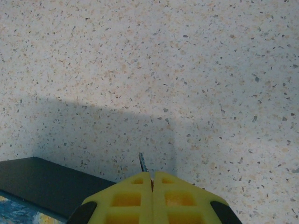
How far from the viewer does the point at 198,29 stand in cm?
16.3

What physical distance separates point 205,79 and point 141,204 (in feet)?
0.40

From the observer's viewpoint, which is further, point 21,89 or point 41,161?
point 21,89

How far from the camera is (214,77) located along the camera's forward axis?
15.5cm

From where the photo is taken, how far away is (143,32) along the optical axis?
177 mm

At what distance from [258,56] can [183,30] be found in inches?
2.66

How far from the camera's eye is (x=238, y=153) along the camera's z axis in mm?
144

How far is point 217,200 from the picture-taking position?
64 millimetres

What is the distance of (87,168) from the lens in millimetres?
178

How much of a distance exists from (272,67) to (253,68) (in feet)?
0.04

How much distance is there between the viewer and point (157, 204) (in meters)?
0.06

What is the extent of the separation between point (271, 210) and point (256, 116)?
0.07 meters

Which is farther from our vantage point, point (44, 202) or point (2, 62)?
point (2, 62)

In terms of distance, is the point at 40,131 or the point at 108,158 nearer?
the point at 108,158

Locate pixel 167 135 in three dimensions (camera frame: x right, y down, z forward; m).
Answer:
(0.015, 0.019, 0.161)

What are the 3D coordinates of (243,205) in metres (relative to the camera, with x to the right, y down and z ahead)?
(0.072, 0.070, 0.139)

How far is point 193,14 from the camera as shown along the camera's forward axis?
6.53 inches
